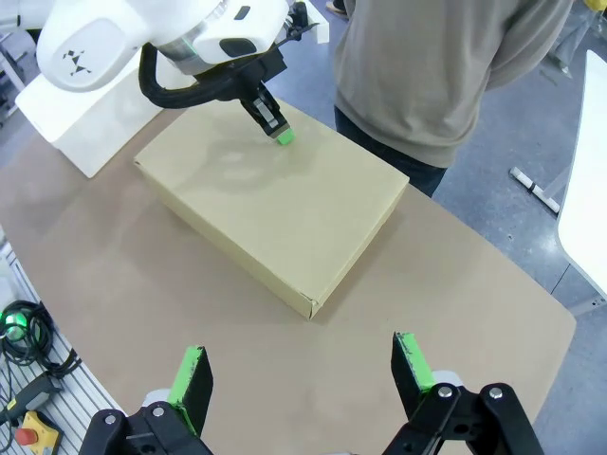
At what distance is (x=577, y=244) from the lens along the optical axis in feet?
1.78

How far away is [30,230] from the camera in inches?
21.69

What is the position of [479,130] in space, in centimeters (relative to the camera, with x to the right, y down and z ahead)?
(103.0, -61.7, 175.0)

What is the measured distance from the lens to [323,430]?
43.6cm

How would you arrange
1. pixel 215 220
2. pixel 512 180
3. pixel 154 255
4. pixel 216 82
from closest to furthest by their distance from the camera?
pixel 216 82, pixel 215 220, pixel 154 255, pixel 512 180

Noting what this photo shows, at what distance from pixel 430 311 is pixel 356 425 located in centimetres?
20.5

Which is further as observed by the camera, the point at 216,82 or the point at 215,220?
the point at 215,220

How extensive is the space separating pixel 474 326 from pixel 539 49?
45.1cm

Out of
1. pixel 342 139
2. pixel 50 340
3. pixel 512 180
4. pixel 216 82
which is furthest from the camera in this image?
pixel 512 180

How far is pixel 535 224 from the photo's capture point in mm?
1531

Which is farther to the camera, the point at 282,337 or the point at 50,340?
the point at 50,340

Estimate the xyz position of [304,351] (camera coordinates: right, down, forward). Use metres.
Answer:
(0.005, 0.165, 0.479)

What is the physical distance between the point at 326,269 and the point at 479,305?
288 mm

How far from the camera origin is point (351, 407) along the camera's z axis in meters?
0.45

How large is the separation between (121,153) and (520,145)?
203.7cm

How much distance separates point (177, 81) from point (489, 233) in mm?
1505

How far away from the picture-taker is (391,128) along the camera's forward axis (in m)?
0.64

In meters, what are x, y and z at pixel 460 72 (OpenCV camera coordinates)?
(0.249, -0.258, 0.458)

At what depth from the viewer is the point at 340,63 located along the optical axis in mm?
679

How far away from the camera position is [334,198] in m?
0.44

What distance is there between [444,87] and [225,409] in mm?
613

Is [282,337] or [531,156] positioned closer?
[282,337]

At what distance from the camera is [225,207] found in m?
0.43
